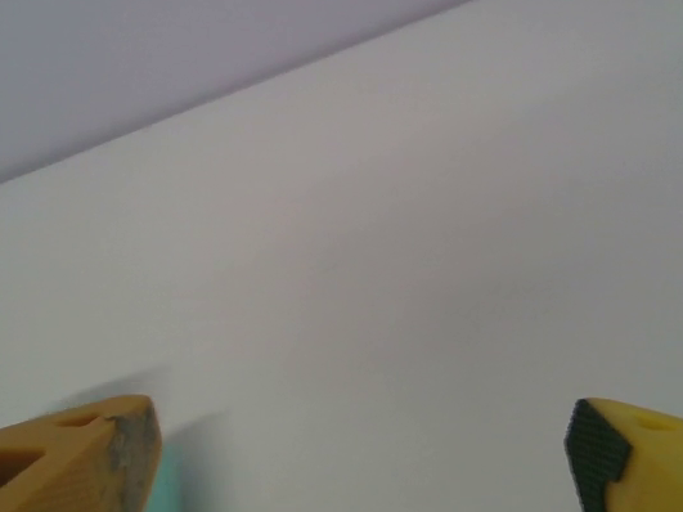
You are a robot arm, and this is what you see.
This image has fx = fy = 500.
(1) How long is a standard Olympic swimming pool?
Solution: A standard Olympic swimming pool is 50 metres long.
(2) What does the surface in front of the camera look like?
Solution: It is a plain, smooth, pale grey or off-white surface.
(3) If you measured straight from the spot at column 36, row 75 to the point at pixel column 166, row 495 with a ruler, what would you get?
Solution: The distance separating the spot at column 36, row 75 and the point at pixel column 166, row 495 is roughly 37.7 cm.
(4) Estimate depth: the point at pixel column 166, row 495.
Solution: The estimated depth of the point at pixel column 166, row 495 from the camera is 26.6 cm.
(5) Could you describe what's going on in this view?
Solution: The view is mostly a bare, pale surface, with a straight edge running diagonally across the upper left and a lavender-grey area beyond it. Two orange-yellow gripper fingers with dark tips reach in from the lower corners. A bit of something teal peeks out beside the left finger, and soft shadows fall nearby.
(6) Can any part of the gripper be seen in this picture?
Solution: Yes, its fingers show at the lower edges of the picture.
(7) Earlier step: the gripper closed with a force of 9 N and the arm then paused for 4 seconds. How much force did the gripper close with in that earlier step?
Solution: The gripper closed with a force of 9 N.
